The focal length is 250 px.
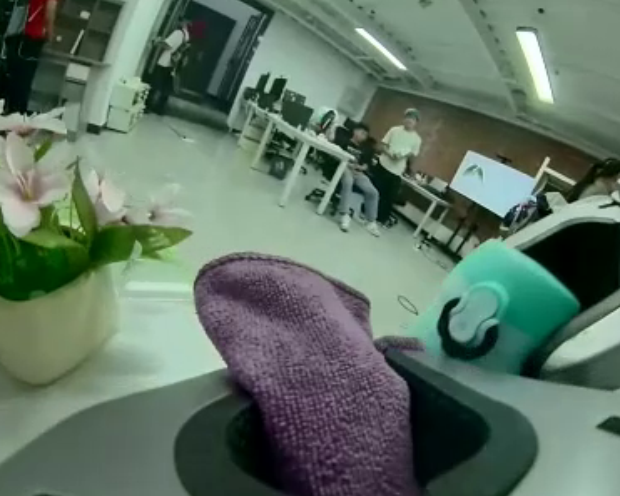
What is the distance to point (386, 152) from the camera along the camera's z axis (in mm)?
3224

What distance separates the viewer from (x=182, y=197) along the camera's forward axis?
1.916 meters

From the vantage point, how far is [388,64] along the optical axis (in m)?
4.235

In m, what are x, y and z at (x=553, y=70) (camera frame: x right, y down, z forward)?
(2.797, -2.066, 1.699)

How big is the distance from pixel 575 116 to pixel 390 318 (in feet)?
12.958

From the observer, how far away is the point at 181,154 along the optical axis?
265.8 centimetres

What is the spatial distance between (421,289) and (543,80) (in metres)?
2.642

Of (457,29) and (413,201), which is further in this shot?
(413,201)

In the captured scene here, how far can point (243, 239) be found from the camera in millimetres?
1812

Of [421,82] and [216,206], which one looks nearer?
[216,206]

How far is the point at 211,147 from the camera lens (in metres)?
3.350

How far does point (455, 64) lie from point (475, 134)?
50.63 inches

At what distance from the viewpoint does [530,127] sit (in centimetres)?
283.3

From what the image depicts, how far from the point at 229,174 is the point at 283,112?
0.961m

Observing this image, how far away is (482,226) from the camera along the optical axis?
11.100 ft

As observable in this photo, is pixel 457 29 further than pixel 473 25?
Yes

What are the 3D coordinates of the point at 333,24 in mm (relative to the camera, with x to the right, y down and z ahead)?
(274, -3893, 3445)
